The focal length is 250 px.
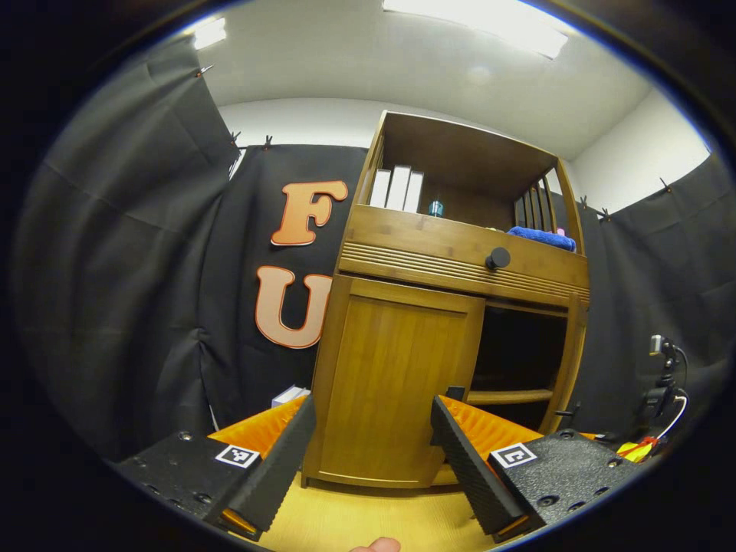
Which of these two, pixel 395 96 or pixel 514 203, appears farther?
pixel 395 96

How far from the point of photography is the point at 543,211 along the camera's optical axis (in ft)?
1.969

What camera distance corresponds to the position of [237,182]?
2.818 ft

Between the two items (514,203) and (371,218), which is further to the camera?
(514,203)

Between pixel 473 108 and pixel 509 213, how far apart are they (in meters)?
1.488

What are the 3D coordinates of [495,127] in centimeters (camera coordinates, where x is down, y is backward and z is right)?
(-146.0, -152.8, 107.7)

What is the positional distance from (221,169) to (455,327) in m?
1.111

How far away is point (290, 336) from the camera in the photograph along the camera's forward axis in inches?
28.73

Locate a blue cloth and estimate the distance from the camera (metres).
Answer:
[541, 237], 0.435 metres

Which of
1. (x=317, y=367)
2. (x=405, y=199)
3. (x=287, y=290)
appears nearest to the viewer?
(x=317, y=367)

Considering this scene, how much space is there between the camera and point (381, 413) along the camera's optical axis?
0.356 meters

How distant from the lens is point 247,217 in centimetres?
82.7

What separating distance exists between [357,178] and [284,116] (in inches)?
45.34

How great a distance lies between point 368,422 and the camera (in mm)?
353

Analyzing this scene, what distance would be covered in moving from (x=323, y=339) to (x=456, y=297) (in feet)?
0.758

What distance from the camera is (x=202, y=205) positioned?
74.3 centimetres

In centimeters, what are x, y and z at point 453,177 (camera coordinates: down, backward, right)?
(-39.3, -75.7, 29.5)

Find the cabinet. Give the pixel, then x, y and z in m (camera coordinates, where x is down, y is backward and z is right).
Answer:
(455,256), at (-0.039, -0.400, 0.150)

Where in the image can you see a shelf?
[509,395]

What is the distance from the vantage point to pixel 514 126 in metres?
1.422
